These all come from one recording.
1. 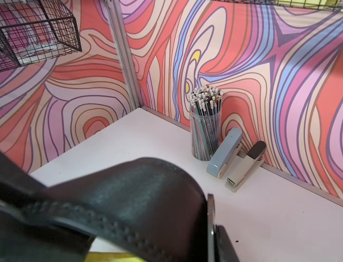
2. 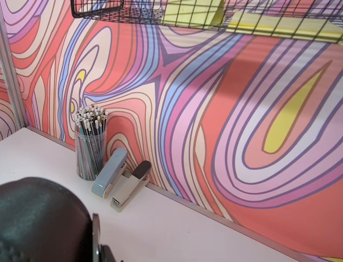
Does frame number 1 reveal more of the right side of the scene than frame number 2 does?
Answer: no
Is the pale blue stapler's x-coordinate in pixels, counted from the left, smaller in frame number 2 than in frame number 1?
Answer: yes
